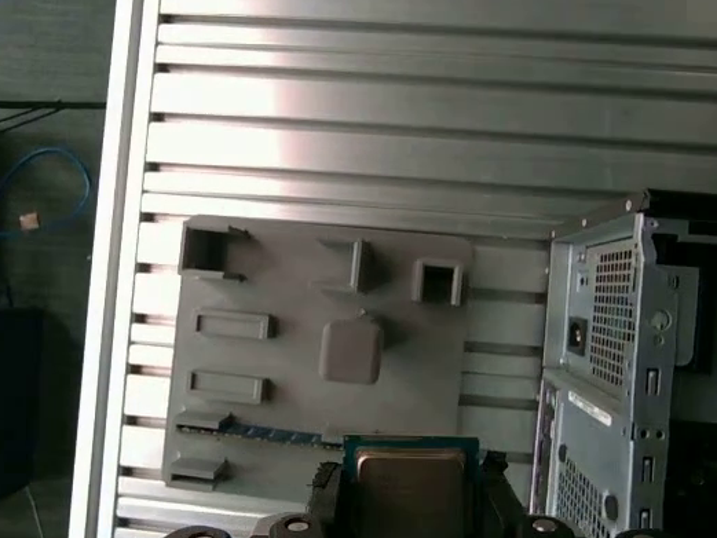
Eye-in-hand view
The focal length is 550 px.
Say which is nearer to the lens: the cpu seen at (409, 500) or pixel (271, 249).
Of the cpu seen at (409, 500) and pixel (271, 249), the one in front from the camera's view is the cpu seen at (409, 500).
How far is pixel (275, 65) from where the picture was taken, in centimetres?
From where the picture was taken, pixel (275, 65) is about 42.8 cm away.
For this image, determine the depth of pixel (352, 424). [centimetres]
The range from the camera to pixel (352, 424) is 40.4 cm.
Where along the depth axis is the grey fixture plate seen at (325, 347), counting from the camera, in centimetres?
From the viewpoint of this photo, the grey fixture plate seen at (325, 347) is 26.9 cm away.
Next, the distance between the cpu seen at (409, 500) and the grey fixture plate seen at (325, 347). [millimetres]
distance from the cpu seen at (409, 500) to the grey fixture plate seen at (325, 347) is roughly 128 mm
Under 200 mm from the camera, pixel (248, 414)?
no
